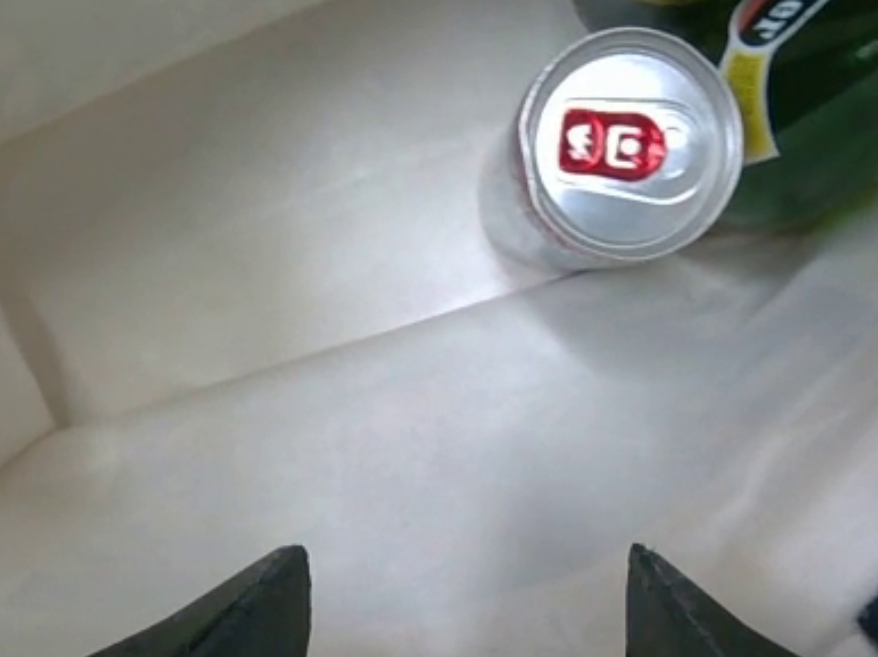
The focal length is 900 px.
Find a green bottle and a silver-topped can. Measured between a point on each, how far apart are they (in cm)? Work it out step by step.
Green bottle: pixel (838, 62), depth ≈ 19.8 cm
Silver-topped can: pixel (617, 164), depth ≈ 20.4 cm
Gap in the image plane ≈ 5.3 cm
Depth gap = 20.4 - 19.8 = 0.6 cm
Total distance = √(gap in the image plane² + depth gap²) = √(5.3² + 0.6²) = 5.3 cm
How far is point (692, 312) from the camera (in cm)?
28.4
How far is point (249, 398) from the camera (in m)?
0.31
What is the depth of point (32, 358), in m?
0.33
